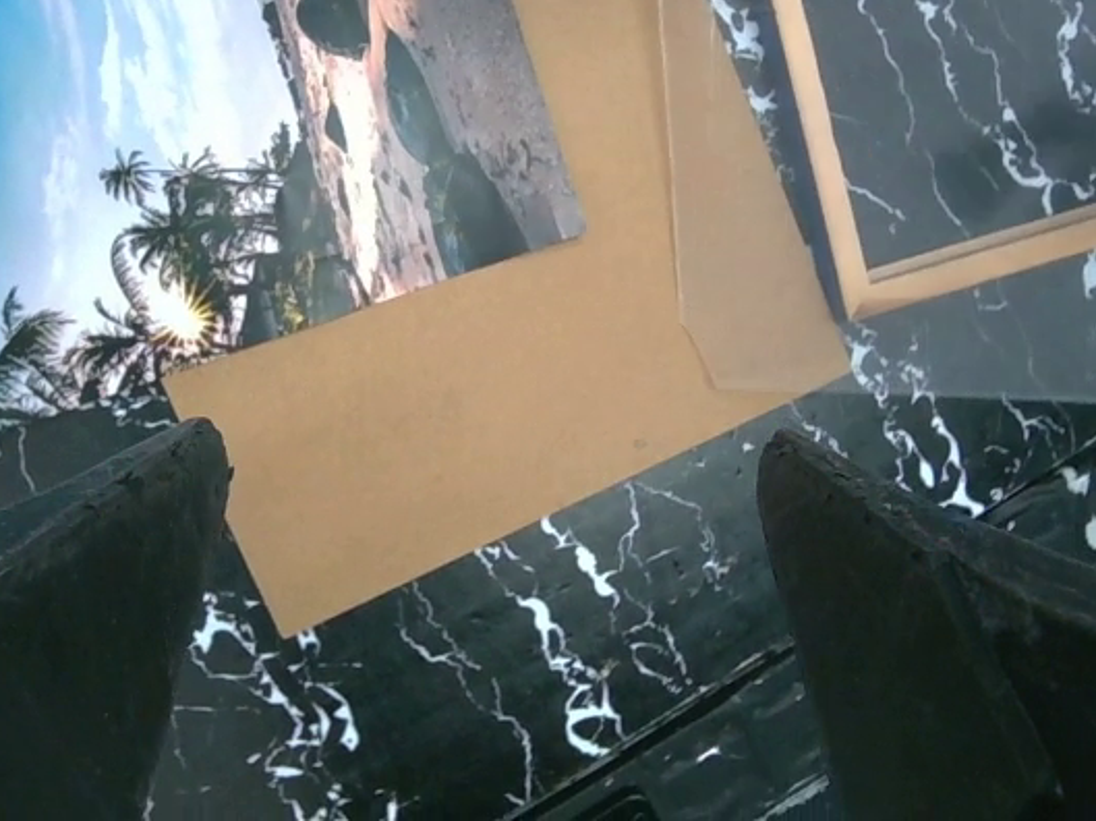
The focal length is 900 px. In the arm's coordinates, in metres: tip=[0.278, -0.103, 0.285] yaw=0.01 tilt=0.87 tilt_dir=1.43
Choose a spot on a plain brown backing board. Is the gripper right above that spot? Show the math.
Plain brown backing board: at (425, 421)
Going straight down, the gripper lands at: (396, 358)
Offset right in the image ≈ 0.014 m
Offset up in the image ≈ -0.029 m
Image right, in the arm's axes = (cos(yaw), sin(yaw)) = (cos(0.01), sin(0.01)) = (1.000, 0.010)
Image up, in the arm's axes = (-sin(yaw), cos(yaw)) = (-0.010, 1.000)
Move = offset right × image right + offset up × image up = 0.014 × (1.000, 0.010) + (-0.029) × (-0.010, 1.000) = (0.014, -0.029) m
Target = tip + move = (0.278, -0.103) + (0.014, -0.029) = (0.292, -0.132) m
Distance to move = √(0.014² + (-0.029)²) = 0.032 m
Lined up (within 0.02 m)? 0.032 ≥ 0.02, so no
